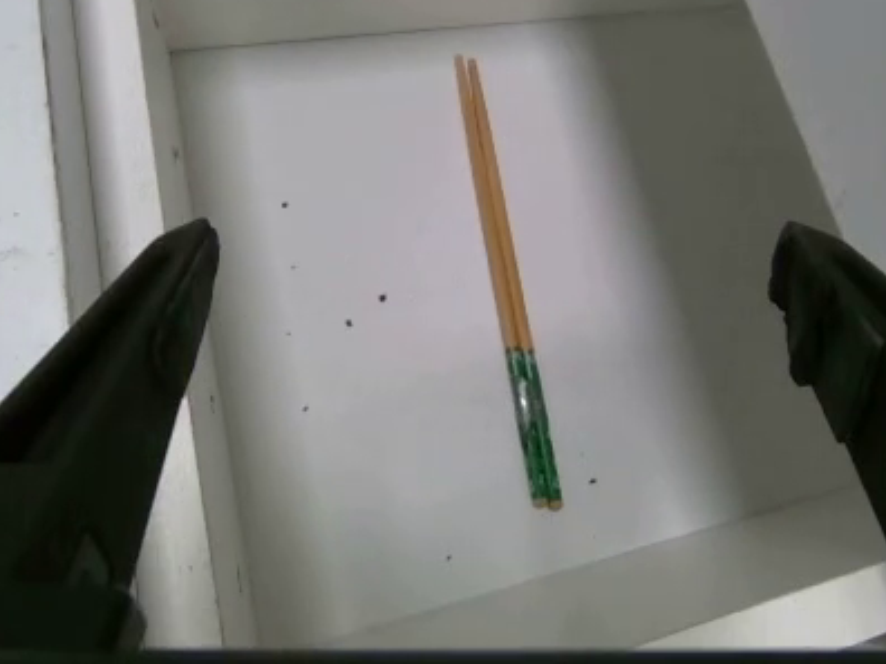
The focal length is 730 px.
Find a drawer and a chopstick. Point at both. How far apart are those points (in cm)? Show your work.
Drawer: at (231, 5), depth ≈ 34.2 cm
Chopstick: at (533, 428), depth ≈ 32.8 cm
Difference across the image ≈ 24.2 cm
Depth difference = 34.2 - 32.8 = 1.4 cm
Total distance = √(difference across the image² + depth difference²) = √(24.2² + 1.4²) = 24.2 cm
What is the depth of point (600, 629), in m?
0.220
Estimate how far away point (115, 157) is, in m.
0.201
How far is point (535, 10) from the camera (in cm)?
38.8
